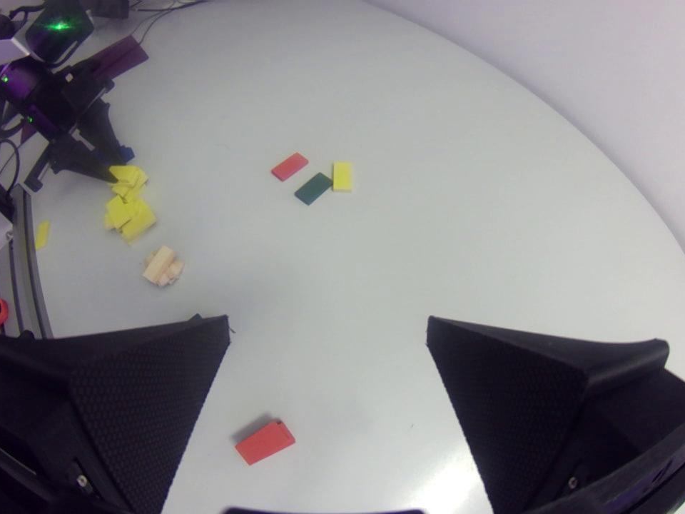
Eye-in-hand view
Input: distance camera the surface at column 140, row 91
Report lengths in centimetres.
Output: 45.1
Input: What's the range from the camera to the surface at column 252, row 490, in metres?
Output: 0.221
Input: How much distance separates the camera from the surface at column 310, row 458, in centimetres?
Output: 23.9
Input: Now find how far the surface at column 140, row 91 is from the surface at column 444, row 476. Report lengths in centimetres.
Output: 70.5
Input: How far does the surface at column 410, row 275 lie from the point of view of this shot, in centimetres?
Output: 32.3
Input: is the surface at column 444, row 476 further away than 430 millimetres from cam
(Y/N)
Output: N
